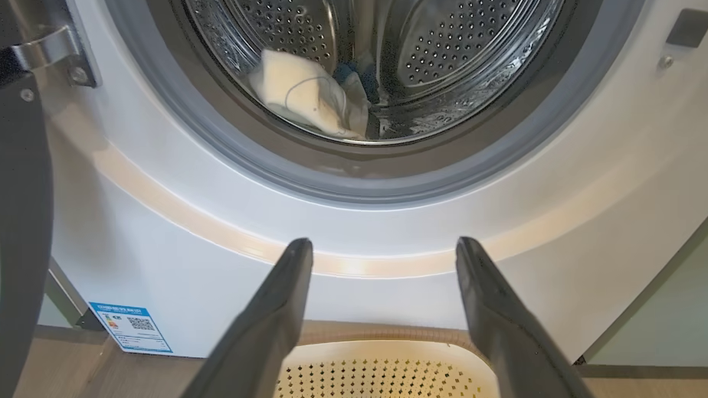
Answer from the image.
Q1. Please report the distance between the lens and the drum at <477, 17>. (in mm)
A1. Approximately 543 millimetres.

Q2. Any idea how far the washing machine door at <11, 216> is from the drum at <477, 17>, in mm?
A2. Around 572 millimetres.

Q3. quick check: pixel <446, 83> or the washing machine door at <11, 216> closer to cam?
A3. Looks like the washing machine door at <11, 216>.

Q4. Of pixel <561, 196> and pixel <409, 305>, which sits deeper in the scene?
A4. The more distant is pixel <409, 305>.

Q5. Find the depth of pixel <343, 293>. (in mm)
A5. It's about 385 millimetres away.

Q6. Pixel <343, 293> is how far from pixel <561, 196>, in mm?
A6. approx 224 millimetres

